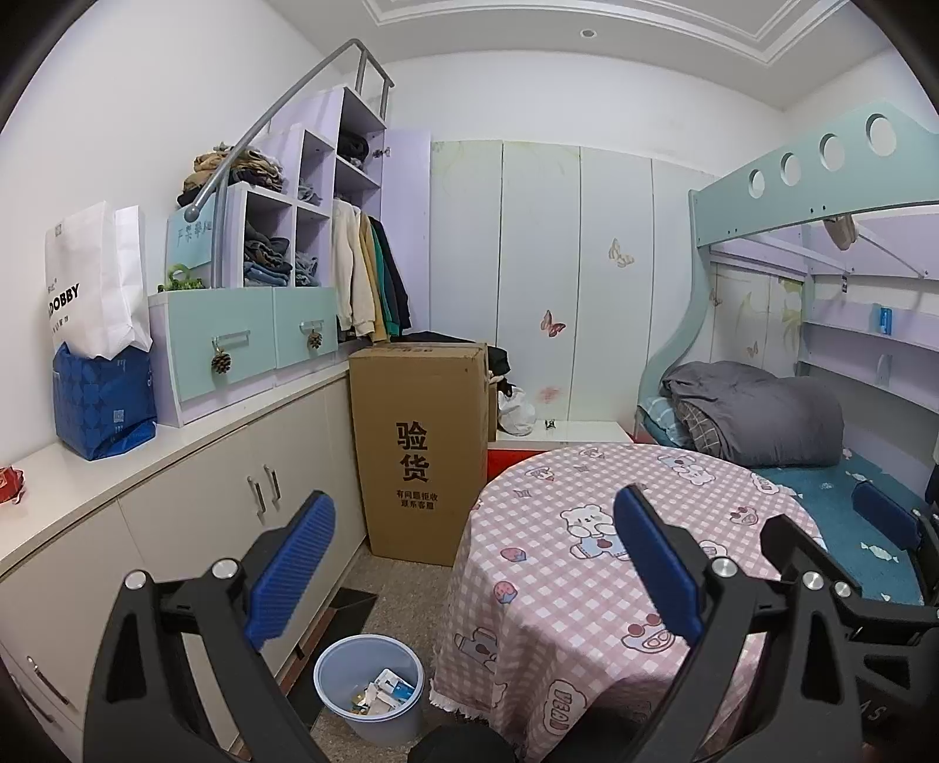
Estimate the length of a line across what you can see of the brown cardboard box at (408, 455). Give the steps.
Real span ≈ 45.7 cm
Opposite edges: (357, 457), (486, 452)
Span in pixels = √((486 - 357)² + (457 - 452)²) = 129 px
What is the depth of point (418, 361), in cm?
111.9
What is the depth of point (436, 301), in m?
1.77
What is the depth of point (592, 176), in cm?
153.3
